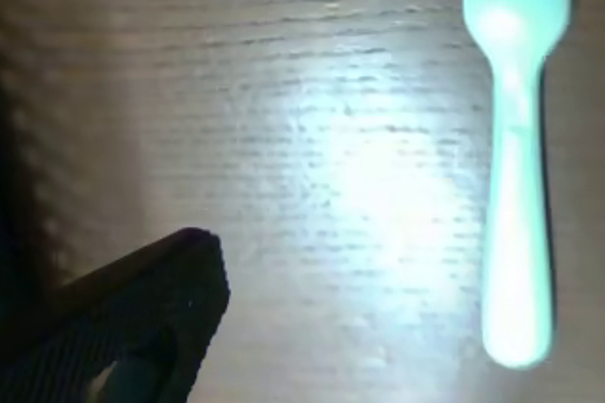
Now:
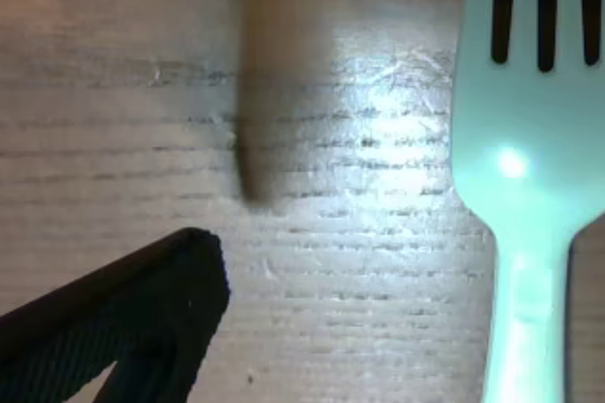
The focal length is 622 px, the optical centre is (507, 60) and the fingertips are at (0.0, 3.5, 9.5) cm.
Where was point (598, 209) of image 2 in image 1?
[551, 32]
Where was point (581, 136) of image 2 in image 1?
out of view
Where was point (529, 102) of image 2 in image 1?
out of view
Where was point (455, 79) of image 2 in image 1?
out of view
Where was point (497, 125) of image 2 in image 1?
out of view
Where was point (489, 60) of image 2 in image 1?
out of view
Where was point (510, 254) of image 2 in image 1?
[500, 66]
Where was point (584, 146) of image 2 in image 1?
out of view
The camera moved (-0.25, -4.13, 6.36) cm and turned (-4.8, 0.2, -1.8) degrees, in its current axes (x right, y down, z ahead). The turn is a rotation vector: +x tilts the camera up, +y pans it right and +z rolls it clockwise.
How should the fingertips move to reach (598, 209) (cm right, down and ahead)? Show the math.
Same point in image 1: (551, 32)
Lens distortion: small
Corrected for the turn = (551, 32) rotated by (4.8, -0.2, 1.8) degrees = (551, -19)
Shift in y = -19 − 209 = -228 px
Pixels from centre = -19 − 60 = -79 px
Depth = (focal length × move down − pixels from centre × move ahead) / shift = (622 × (-4.13) − (-79) × 6.36) / (-228) = (-2568.86 − (-502.44)) / (-228) = -2066.42 / (-228) = 9.1 cm
Right of the camera = (x − centre x) × depth / focal length = (598 − 507) × 9.1 / 622 = 1.3 cm
Down from the camera = (y − centre y) × depth / focal length = (209 − 60) × 9.1 / 622 = 2.2 cm
Offset = (right, down, depth) − fingertips = (1.3, 2.2, 9.1) − (0.0, 3.5, 9.5) = (1.3, -1.3, -0.4) cm
Between the fingers? maybe
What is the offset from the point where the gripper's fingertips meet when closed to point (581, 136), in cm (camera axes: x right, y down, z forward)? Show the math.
Same point in image 1: out of view, so can't triangulate
Estimated depth ≈ 8.6 cm
Right of the camera = (x − centre x) × depth / focal length = (581 − 507) × 8.6 / 622 = 1.0 cm
Down from the camera = (y − centre y) × depth / focal length = (136 − 60) × 8.6 / 622 = 1.1 cm
Offset = (right, down, depth) − fingertips = (1.0, 1.1, 8.6) − (0.0, 3.5, 9.5) = (1.0, -2.4, -0.9) cm
Between the fingers? no
